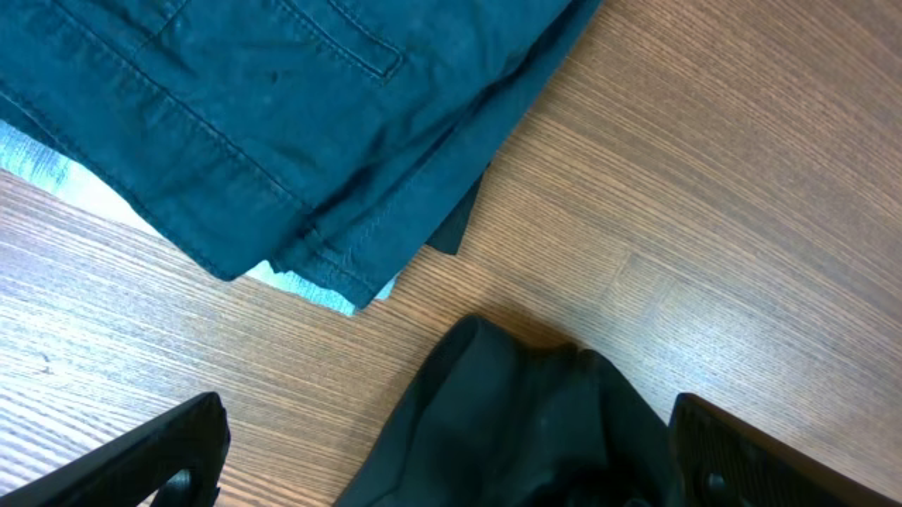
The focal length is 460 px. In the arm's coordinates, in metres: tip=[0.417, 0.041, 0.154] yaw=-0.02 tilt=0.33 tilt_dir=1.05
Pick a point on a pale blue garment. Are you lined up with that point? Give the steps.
Pale blue garment: pixel (54, 173)
Where the gripper would land: (402, 267)
Gap right in the picture ≈ -0.158 m
Gap up in the picture ≈ 0.050 m
Picture right, in the arm's axes = (cos(yaw), sin(yaw)) = (cos(-0.02), sin(-0.02)) = (1.000, -0.020)
Picture up, in the arm's axes = (-sin(yaw), cos(yaw)) = (0.020, 1.000)
Move = gap right × picture right + gap up × picture up = -0.158 × (1.000, -0.020) + 0.050 × (0.020, 1.000) = (-0.157, 0.053) m
Target = tip + move = (0.417, 0.041) + (-0.157, 0.053) = (0.260, 0.094) m
Length of the move = √((-0.157)² + 0.053²) = 0.166 m
Lined up (within 0.02 m)? 0.166 ≥ 0.02, so no
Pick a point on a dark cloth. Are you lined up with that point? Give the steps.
Dark cloth: pixel (292, 124)
Where the gripper would land: (402, 267)
Gap right in the picture ≈ -0.043 m
Gap up in the picture ≈ 0.067 m
Picture right, in the arm's axes = (cos(yaw), sin(yaw)) = (cos(-0.02), sin(-0.02)) = (1.000, -0.020)
Picture up, in the arm's axes = (-sin(yaw), cos(yaw)) = (0.020, 1.000)
Move = gap right × picture right + gap up × picture up = -0.043 × (1.000, -0.020) + 0.067 × (0.020, 1.000) = (-0.042, 0.068) m
Target = tip + move = (0.417, 0.041) + (-0.042, 0.068) = (0.375, 0.109) m
Length of the move = √((-0.042)² + 0.068²) = 0.080 m
Lined up (within 0.02 m)? 0.080 ≥ 0.02, so no
